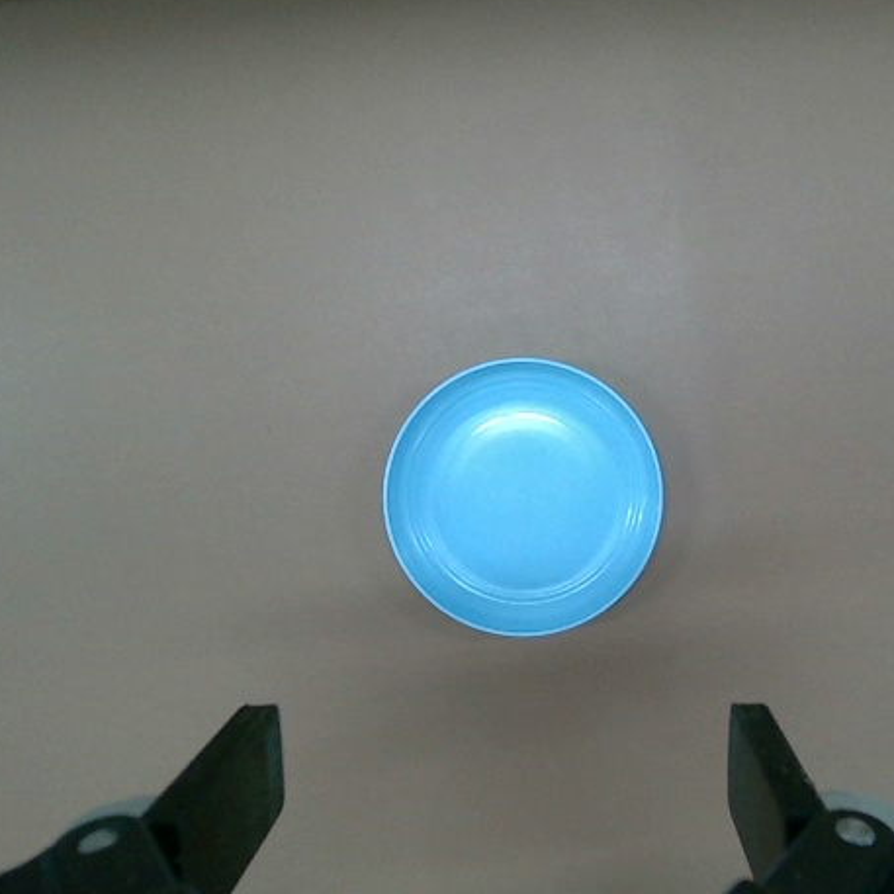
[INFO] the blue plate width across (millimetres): 198
